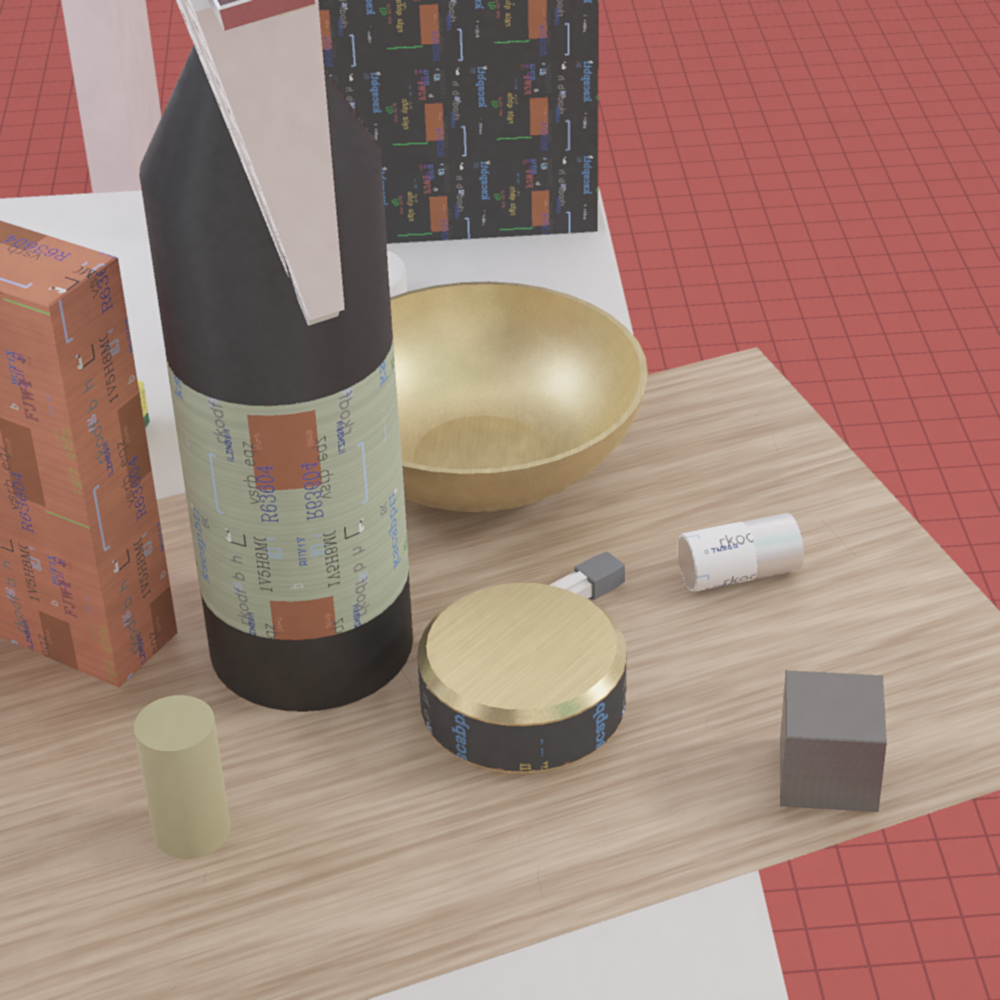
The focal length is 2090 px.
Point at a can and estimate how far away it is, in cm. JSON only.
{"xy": [522, 677], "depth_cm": 83.1}
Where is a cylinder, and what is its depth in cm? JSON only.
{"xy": [182, 776], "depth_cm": 77.9}
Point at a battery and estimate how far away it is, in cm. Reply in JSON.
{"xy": [740, 552], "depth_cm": 91.1}
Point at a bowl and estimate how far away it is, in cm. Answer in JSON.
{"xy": [508, 392], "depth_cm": 103.5}
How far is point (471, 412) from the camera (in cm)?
102.9
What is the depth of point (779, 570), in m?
0.921
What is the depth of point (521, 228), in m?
1.167
